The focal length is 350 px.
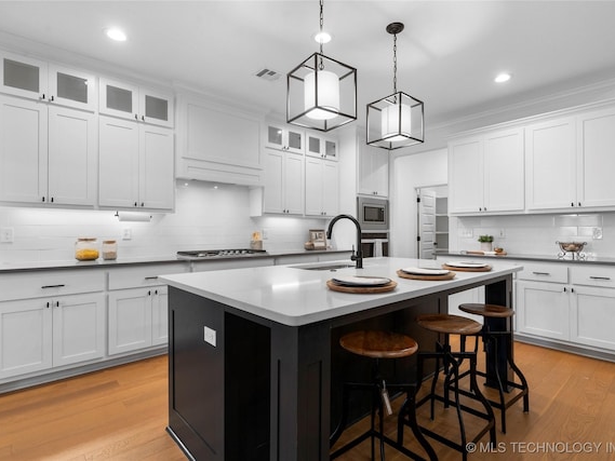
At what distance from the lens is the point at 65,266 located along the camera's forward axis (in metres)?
2.81

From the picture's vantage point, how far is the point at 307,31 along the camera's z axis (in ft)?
8.81

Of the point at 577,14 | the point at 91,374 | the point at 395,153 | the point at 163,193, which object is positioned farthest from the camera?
the point at 395,153

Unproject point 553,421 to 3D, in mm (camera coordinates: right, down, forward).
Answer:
(1515, 1176, 2116)

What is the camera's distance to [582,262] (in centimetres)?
322

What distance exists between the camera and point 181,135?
3691 millimetres

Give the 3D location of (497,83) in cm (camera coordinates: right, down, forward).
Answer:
(199, -153, 361)

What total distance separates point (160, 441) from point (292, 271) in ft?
3.93

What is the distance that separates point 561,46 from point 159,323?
13.9 feet

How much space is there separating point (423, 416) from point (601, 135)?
10.4ft

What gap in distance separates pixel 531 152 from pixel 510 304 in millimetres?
2091

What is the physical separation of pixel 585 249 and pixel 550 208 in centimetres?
58

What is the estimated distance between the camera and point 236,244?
4.49 metres

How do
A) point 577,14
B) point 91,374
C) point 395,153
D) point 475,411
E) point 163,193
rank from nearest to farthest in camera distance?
point 475,411, point 577,14, point 91,374, point 163,193, point 395,153

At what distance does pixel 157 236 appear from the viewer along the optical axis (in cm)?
384

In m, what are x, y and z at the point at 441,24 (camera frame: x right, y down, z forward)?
(0.99, -1.52, 2.56)

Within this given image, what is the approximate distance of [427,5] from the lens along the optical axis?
236 centimetres

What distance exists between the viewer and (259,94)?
3.94m

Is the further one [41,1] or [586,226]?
[586,226]

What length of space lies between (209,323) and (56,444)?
126cm

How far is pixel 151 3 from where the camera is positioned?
7.88 feet

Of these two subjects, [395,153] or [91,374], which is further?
[395,153]
